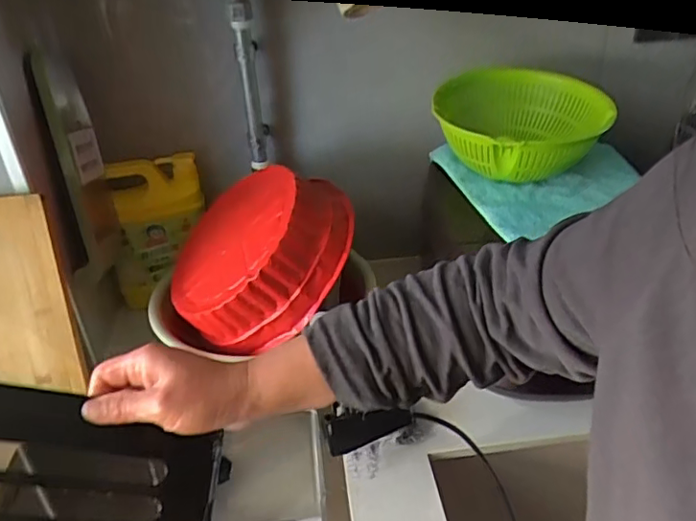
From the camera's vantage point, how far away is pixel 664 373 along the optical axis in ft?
0.84

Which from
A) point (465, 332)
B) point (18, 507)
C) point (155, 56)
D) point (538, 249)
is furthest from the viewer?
point (18, 507)

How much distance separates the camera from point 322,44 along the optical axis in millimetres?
679

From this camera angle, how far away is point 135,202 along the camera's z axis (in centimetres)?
75.9

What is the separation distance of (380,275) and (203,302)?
0.41 metres

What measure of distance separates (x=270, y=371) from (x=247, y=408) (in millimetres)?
31

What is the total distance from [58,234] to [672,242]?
70.4 cm

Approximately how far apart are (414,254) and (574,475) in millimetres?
422

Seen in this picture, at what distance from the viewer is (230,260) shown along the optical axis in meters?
0.65

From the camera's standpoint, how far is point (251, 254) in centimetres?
63.2

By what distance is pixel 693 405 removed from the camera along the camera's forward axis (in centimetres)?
24.3

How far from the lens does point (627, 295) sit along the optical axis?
0.28 meters

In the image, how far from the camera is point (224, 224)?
67.8 centimetres

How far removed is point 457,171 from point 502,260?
321 mm

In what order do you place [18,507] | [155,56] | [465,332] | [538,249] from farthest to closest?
1. [18,507]
2. [155,56]
3. [465,332]
4. [538,249]

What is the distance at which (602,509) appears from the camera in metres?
0.28

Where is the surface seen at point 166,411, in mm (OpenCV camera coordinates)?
(-123, 102, 388)

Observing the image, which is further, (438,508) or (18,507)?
(18,507)

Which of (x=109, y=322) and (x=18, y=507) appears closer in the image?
(x=18, y=507)

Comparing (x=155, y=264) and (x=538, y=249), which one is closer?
(x=538, y=249)

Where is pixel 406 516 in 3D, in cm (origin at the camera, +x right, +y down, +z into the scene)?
(5.9, 25.5, 56.9)

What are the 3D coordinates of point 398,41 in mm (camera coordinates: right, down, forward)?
(67, -292, 763)

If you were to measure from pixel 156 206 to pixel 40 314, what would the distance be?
0.22 m
